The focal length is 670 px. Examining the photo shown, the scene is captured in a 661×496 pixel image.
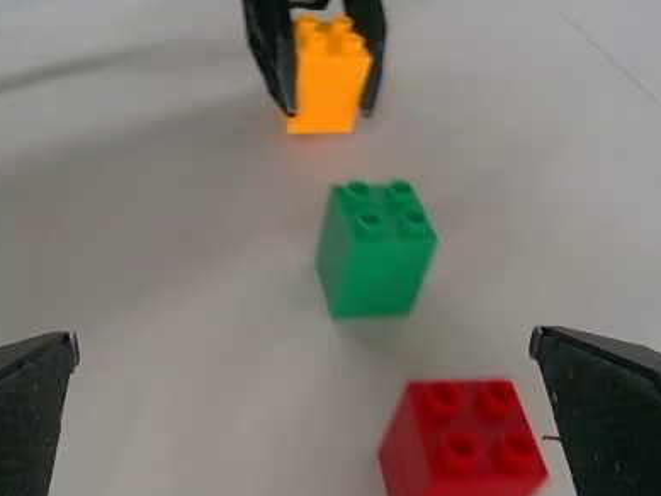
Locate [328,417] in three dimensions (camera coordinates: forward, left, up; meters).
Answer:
(0.219, 0.001, -0.056)

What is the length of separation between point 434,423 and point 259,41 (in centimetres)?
20.6

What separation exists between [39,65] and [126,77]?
4.8 centimetres

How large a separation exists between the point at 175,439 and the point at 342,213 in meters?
0.093

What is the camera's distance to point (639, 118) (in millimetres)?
400

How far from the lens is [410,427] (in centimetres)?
17.9

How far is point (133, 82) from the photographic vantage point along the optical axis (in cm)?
35.4

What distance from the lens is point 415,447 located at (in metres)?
0.175

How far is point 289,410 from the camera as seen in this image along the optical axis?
21.8cm

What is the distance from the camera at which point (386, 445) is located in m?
0.201

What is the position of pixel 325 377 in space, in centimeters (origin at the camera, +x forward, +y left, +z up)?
(23.0, 0.2, -4.5)

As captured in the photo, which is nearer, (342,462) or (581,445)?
(581,445)

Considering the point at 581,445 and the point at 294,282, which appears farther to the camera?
the point at 294,282

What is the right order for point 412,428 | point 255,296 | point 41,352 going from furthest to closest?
point 255,296, point 412,428, point 41,352

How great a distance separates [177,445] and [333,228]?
0.093 m

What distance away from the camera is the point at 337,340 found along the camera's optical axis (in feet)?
0.801

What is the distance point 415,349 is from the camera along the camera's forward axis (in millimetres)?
247

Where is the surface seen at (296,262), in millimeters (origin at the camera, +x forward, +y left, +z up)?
(270, 14, -6)

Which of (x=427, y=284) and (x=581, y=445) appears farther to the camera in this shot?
(x=427, y=284)

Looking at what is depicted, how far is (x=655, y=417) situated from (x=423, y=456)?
0.100 meters

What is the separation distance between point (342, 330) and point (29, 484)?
17.5cm

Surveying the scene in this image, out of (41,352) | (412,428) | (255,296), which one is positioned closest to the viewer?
(41,352)

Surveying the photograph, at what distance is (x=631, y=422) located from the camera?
3.14 inches
